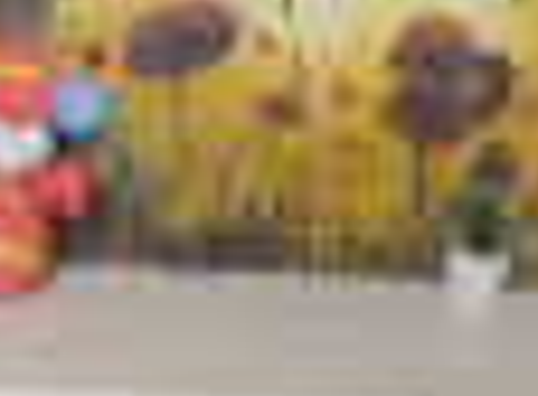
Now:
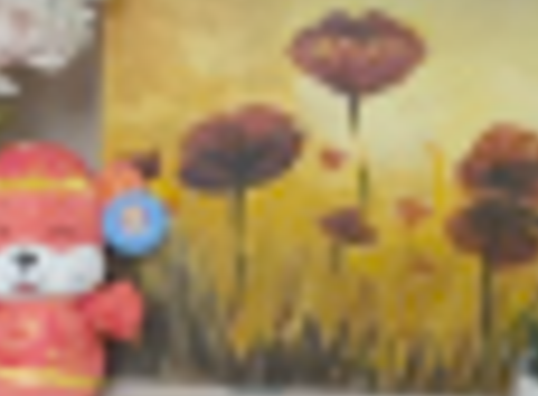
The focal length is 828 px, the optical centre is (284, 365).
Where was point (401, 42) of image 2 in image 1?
out of view
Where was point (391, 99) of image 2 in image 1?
out of view
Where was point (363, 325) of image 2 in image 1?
[298, 203]
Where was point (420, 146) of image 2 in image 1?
[350, 33]
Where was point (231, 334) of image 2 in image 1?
[173, 213]
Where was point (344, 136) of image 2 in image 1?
[278, 25]
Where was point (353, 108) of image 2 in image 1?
out of view
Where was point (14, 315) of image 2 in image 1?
out of view
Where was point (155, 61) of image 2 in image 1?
out of view
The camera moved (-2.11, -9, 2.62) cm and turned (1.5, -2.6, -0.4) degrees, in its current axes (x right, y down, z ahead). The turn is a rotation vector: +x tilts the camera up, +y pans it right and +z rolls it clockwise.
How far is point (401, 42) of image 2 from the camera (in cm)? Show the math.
Match in image 1: out of view, so can't triangulate
Depth by eye ≈ 61.8 cm
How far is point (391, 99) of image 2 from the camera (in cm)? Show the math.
Match in image 1: out of view, so can't triangulate
Depth by eye ≈ 63.6 cm
